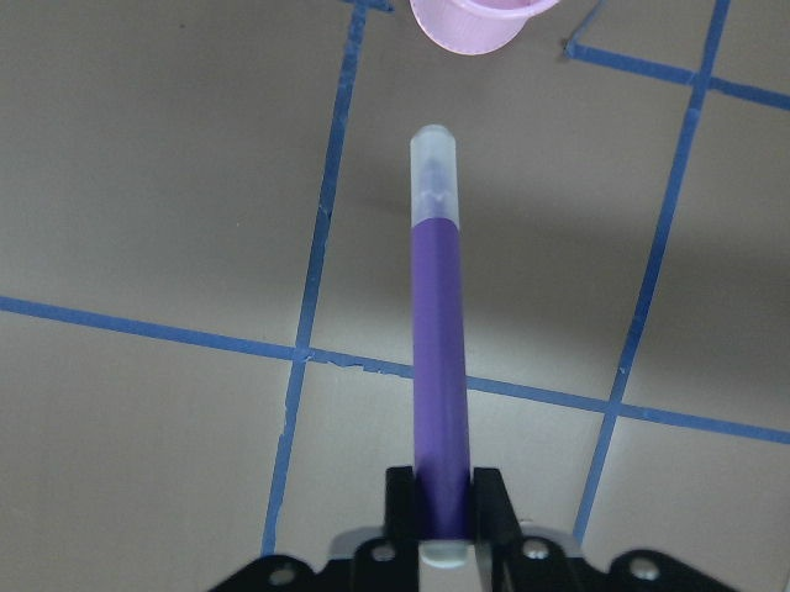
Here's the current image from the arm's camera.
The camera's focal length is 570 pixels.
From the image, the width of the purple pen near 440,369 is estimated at 15 millimeters.
